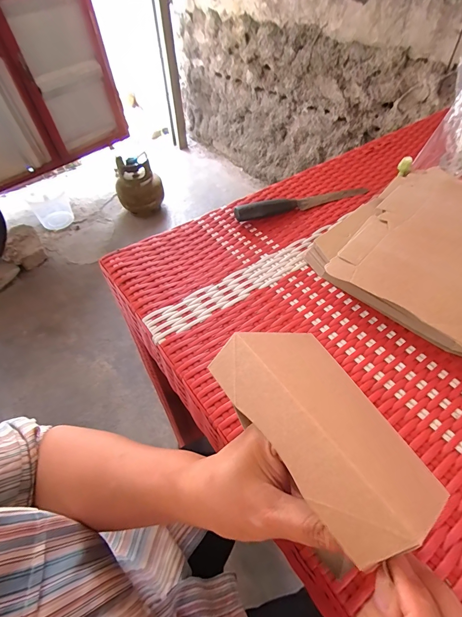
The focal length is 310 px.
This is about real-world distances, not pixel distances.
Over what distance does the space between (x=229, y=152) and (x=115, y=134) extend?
821 mm

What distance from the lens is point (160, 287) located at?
42.2 cm

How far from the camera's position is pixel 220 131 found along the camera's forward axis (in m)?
2.15

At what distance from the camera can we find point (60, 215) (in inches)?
68.07

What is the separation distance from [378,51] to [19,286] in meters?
1.75

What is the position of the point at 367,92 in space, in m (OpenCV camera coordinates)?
(0.556, -0.880, 1.281)

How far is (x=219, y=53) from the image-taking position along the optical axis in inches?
76.29

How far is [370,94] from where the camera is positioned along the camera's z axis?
127.1 cm

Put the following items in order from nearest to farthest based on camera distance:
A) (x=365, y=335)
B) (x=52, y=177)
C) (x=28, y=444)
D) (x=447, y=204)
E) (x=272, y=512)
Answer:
(x=272, y=512), (x=28, y=444), (x=365, y=335), (x=447, y=204), (x=52, y=177)

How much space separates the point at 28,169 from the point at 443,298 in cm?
160.9

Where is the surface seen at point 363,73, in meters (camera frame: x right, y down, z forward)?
(0.534, -0.942, 1.264)

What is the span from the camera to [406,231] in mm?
438

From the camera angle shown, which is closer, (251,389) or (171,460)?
(251,389)

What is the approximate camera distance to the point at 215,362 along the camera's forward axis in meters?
0.21

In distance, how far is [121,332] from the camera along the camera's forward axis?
129.5cm

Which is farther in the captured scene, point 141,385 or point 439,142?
point 141,385

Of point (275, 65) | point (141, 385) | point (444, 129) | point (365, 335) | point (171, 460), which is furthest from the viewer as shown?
point (275, 65)

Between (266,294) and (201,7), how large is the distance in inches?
92.67

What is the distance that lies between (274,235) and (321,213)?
0.10m

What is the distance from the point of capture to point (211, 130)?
2230 mm

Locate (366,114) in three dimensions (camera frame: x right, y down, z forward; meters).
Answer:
(0.571, -0.819, 1.324)

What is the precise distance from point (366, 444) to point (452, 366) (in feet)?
0.80

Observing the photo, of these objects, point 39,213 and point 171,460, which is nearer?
point 171,460
